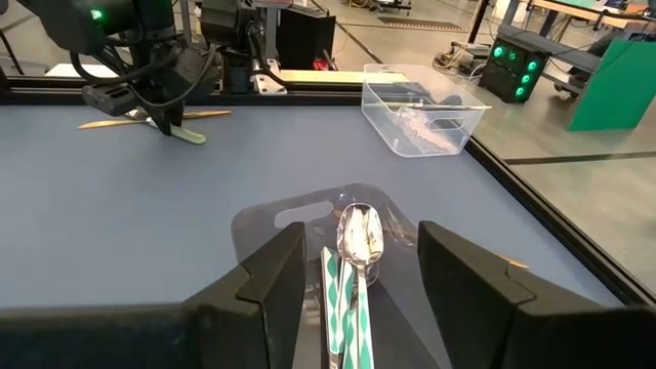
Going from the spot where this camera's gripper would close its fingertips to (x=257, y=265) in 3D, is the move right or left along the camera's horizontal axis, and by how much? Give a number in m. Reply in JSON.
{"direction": "left", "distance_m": 0.026}

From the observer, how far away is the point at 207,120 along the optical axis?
0.532 meters

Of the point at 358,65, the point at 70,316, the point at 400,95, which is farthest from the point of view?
the point at 358,65

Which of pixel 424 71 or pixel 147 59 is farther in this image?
pixel 424 71

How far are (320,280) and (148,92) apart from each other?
30.4cm

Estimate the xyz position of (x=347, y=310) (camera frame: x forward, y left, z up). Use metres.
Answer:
(0.257, -0.016, -0.098)

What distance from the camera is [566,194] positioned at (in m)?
2.098

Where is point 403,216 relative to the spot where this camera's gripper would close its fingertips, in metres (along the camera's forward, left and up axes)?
(0.182, -0.056, -0.011)

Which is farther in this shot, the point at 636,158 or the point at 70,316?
the point at 636,158

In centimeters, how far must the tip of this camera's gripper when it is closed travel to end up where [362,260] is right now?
17.8

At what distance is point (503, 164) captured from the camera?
0.494 metres

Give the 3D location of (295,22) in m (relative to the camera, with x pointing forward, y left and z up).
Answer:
(2.415, 0.229, 1.175)

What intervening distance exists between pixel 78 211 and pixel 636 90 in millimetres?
3860

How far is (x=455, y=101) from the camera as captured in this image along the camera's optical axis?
1.854ft

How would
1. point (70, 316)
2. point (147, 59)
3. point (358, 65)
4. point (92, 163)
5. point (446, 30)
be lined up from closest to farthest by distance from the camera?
point (70, 316)
point (147, 59)
point (92, 163)
point (358, 65)
point (446, 30)

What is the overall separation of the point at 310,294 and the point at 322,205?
0.264 ft

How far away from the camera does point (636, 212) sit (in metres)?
2.023

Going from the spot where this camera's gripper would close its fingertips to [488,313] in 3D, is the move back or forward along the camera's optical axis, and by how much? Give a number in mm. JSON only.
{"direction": "back", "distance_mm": 42}

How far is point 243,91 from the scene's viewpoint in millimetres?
587

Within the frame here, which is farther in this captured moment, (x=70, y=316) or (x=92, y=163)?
(x=92, y=163)

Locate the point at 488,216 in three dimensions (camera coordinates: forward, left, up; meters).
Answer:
(0.418, -0.204, -0.042)

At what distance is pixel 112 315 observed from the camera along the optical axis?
3.6 centimetres

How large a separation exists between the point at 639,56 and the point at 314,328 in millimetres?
3574

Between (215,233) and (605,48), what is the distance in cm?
361.8

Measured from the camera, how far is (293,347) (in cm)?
8.8

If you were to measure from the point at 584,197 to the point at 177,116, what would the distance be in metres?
2.463

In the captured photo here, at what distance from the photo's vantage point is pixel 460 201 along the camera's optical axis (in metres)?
0.437
